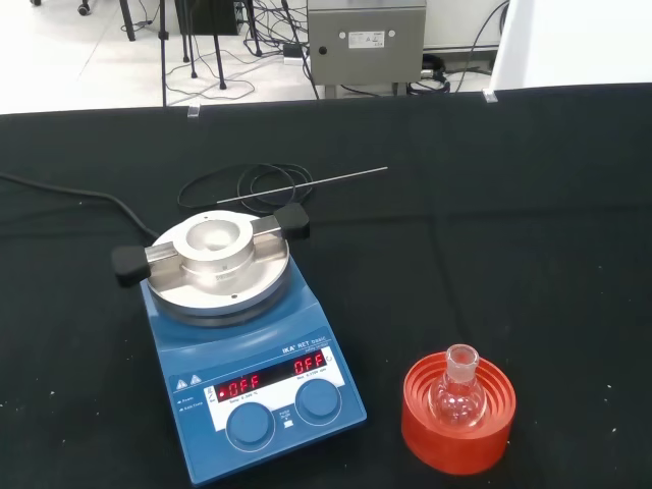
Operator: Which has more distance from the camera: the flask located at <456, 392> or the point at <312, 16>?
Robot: point at <312, 16>
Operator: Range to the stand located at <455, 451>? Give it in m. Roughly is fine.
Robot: 0.51
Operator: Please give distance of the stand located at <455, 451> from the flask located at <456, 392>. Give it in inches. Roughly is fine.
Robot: 2
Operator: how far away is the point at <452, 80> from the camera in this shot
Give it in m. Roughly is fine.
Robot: 2.70
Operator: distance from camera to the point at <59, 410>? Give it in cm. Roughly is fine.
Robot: 59
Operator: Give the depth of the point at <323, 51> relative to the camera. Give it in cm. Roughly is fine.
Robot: 236
